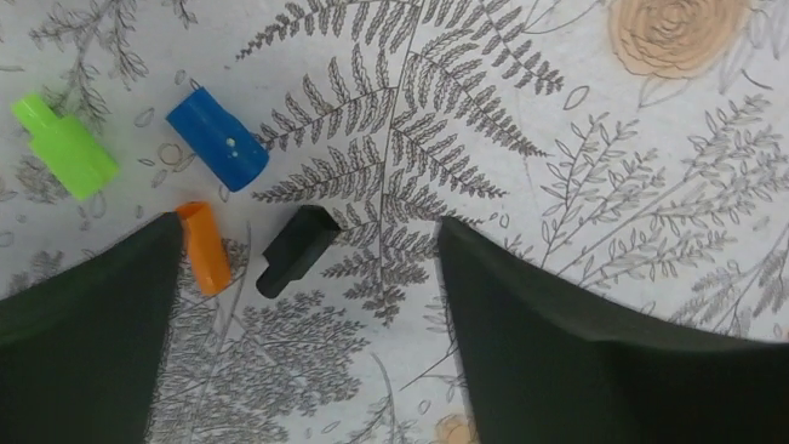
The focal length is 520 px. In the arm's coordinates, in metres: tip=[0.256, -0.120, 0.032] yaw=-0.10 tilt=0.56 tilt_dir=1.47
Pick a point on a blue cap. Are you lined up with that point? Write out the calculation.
Blue cap: at (218, 137)
Going straight down, the gripper lands at: (313, 191)
Error right in the image: about -0.027 m
Error up in the image: about 0.022 m
Image right, in the arm's axes = (cos(yaw), sin(yaw)) = (cos(-0.10), sin(-0.10)) = (0.995, -0.100)
Image up, in the arm's axes = (-sin(yaw), cos(yaw)) = (0.100, 0.995)
Move = error right * image right + error up * image up = -0.027 * (0.995, -0.100) + 0.022 * (0.100, 0.995) = (-0.025, 0.025) m
Target = tip + move = (0.256, -0.120) + (-0.025, 0.025) = (0.231, -0.095) m
Length of the move = sqrt((-0.025)^2 + 0.025^2) = 0.035 m
Lined up (within 0.02 m)? 0.035 >= 0.02, so no
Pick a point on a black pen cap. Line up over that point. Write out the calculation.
Black pen cap: at (297, 251)
Going straight down, the gripper lands at: (313, 191)
Error right in the image: about -0.005 m
Error up in the image: about -0.017 m
Image right, in the arm's axes = (cos(yaw), sin(yaw)) = (cos(-0.10), sin(-0.10)) = (0.995, -0.100)
Image up, in the arm's axes = (-sin(yaw), cos(yaw)) = (0.100, 0.995)
Move = error right * image right + error up * image up = -0.005 * (0.995, -0.100) + (-0.017) * (0.100, 0.995) = (-0.007, -0.016) m
Target = tip + move = (0.256, -0.120) + (-0.007, -0.016) = (0.249, -0.136) m
Length of the move = sqrt((-0.007)^2 + (-0.016)^2) = 0.017 m
Lined up to begin with (within 0.02 m)? 0.017 < 0.02, so yes
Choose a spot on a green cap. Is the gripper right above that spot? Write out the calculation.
Green cap: at (64, 147)
Going straight down, the gripper lands at: (313, 191)
Error right in the image: about -0.075 m
Error up in the image: about 0.019 m
Image right, in the arm's axes = (cos(yaw), sin(yaw)) = (cos(-0.10), sin(-0.10)) = (0.995, -0.100)
Image up, in the arm's axes = (-sin(yaw), cos(yaw)) = (0.100, 0.995)
Move = error right * image right + error up * image up = -0.075 * (0.995, -0.100) + 0.019 * (0.100, 0.995) = (-0.073, 0.026) m
Target = tip + move = (0.256, -0.120) + (-0.073, 0.026) = (0.183, -0.094) m
Length of the move = sqrt((-0.073)^2 + 0.026^2) = 0.077 m
Lined up (within 0.02 m)? 0.077 >= 0.02, so no
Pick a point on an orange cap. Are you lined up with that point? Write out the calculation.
Orange cap: at (204, 248)
Going straight down, the gripper lands at: (313, 191)
Error right in the image: about -0.037 m
Error up in the image: about -0.017 m
Image right, in the arm's axes = (cos(yaw), sin(yaw)) = (cos(-0.10), sin(-0.10)) = (0.995, -0.100)
Image up, in the arm's axes = (-sin(yaw), cos(yaw)) = (0.100, 0.995)
Move = error right * image right + error up * image up = -0.037 * (0.995, -0.100) + (-0.017) * (0.100, 0.995) = (-0.039, -0.013) m
Target = tip + move = (0.256, -0.120) + (-0.039, -0.013) = (0.217, -0.133) m
Length of the move = sqrt((-0.039)^2 + (-0.013)^2) = 0.041 m
Lined up (within 0.02 m)? 0.041 >= 0.02, so no
